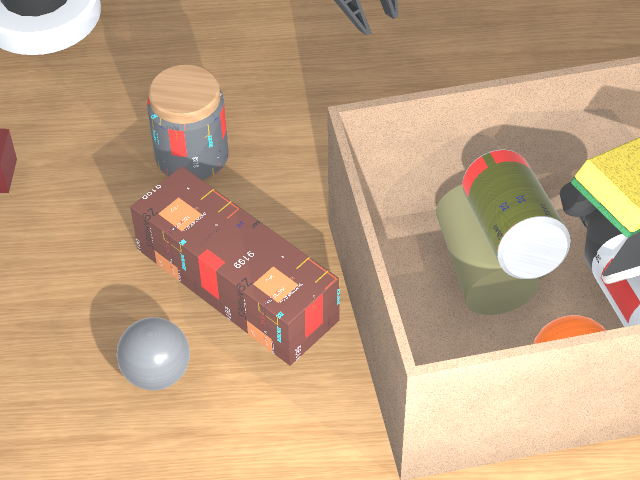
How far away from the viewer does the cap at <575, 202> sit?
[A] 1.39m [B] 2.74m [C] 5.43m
[A]
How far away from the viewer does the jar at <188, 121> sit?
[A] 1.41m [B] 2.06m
[A]
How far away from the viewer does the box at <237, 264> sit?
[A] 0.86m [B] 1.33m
[B]
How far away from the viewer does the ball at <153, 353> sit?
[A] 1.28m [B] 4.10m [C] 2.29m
[A]
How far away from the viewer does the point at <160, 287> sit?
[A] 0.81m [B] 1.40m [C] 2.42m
[B]
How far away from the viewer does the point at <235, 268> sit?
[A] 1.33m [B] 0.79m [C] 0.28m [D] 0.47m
[A]
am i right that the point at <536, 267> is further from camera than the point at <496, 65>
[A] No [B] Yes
[A]
